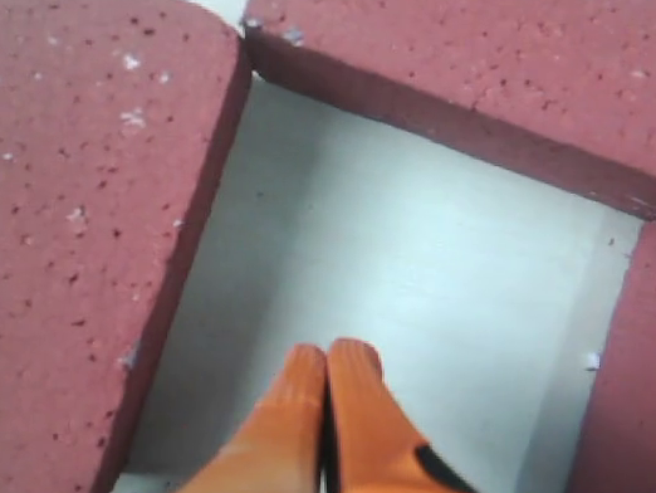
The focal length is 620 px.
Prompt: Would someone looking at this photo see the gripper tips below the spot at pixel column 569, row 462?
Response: No

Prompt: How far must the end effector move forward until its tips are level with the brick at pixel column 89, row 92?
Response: 28 mm

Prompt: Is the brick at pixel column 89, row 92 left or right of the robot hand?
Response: Left

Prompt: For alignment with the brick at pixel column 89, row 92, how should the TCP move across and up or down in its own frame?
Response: Left 49 mm, up 53 mm

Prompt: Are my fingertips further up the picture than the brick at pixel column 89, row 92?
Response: No

